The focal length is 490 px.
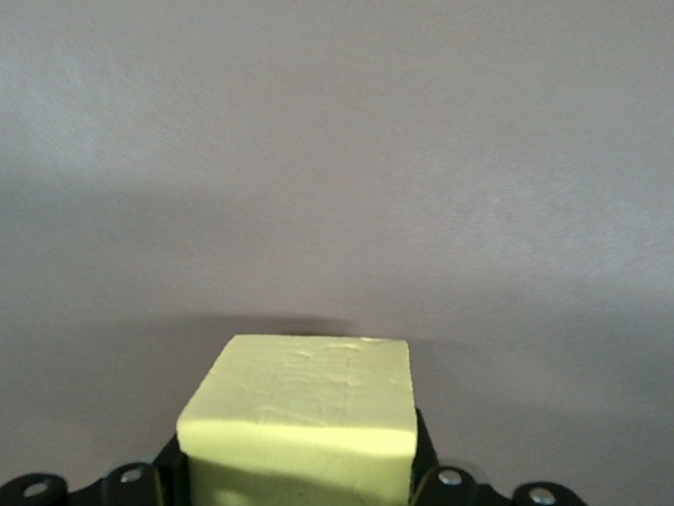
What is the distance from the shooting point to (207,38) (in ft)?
0.66

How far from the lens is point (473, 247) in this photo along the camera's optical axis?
21.4cm

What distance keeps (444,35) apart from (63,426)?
23.7 centimetres

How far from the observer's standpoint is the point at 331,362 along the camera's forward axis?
15.6 centimetres

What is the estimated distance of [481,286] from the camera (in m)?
0.22

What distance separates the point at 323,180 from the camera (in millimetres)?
209

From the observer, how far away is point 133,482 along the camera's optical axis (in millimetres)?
110

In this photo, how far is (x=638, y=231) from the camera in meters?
0.22

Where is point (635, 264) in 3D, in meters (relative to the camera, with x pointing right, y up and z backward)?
(0.135, -0.005, -0.218)

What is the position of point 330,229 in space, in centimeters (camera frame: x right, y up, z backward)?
(-0.3, 1.0, -21.1)

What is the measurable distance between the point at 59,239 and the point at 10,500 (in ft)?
0.42

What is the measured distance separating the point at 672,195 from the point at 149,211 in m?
0.23

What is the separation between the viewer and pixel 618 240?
0.22 metres

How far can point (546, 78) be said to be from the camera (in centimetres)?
20.9

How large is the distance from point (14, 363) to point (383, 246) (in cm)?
16.8

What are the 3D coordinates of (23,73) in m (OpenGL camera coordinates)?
(-0.129, 0.074, -0.200)

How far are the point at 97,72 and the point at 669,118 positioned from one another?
24.7cm

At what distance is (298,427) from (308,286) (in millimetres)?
96
